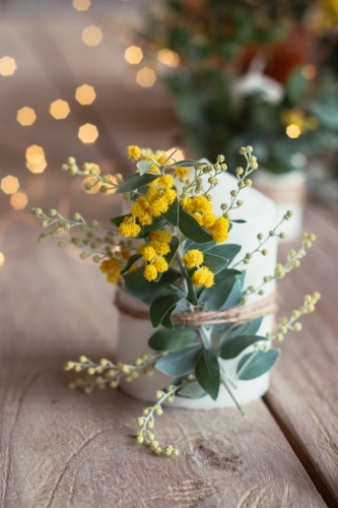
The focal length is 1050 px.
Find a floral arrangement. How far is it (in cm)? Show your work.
Location: (181, 277)
Edge pixels: (144, 149), (214, 399)
Size in pixels = sqrt((214 - 144)**2 + (399 - 149)**2) = 260 px
Physical size ~ 11.5 cm
Depth = focal length * physical size / size in pixels = 1050 * 11.5 / 260 = 46.4 cm
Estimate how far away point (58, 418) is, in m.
0.486
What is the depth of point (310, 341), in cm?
56.4
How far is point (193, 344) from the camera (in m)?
0.478
